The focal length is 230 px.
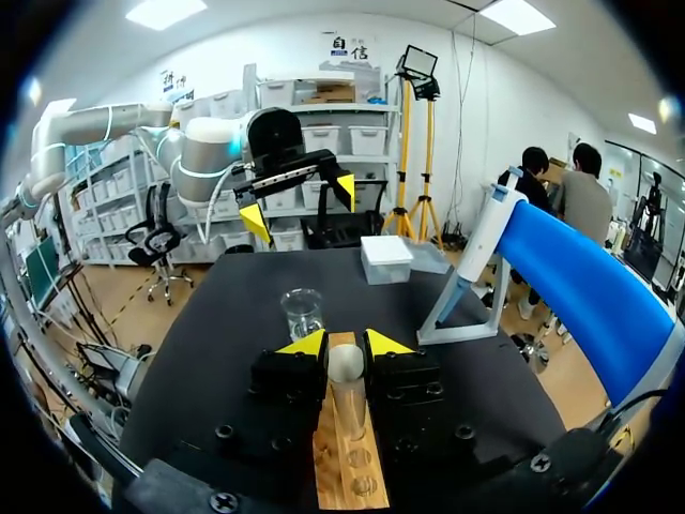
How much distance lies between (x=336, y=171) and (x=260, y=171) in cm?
9.9

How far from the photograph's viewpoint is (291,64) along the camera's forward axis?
1602mm

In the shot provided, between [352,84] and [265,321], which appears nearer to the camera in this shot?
[265,321]

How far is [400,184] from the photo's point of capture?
64.52 inches

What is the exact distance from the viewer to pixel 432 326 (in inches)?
12.69

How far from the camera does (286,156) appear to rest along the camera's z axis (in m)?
0.263

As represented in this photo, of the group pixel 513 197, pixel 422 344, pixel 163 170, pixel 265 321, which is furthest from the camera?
pixel 163 170

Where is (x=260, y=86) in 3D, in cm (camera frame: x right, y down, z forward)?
(-65.4, -125.0, 128.2)

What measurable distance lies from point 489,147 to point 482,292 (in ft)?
5.708

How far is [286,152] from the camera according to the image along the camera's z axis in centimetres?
26.0

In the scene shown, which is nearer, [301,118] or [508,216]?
[508,216]

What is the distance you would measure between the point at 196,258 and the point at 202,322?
191.4 cm

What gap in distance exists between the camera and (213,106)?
1332 mm

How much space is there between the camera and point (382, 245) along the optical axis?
21.55 inches

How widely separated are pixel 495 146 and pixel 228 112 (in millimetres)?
2816

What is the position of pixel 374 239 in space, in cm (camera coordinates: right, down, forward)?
(7.0, -3.1, 58.2)

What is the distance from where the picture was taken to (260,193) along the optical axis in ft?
0.871

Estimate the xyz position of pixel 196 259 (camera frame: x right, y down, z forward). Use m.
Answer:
(-1.499, 0.083, 1.891)

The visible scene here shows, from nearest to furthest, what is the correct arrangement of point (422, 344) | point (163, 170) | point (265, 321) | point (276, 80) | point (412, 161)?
point (422, 344), point (265, 321), point (276, 80), point (163, 170), point (412, 161)

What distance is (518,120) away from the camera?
189.4 cm

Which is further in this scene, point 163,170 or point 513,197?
point 163,170

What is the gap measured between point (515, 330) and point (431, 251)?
1.286m

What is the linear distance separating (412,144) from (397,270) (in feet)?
6.469
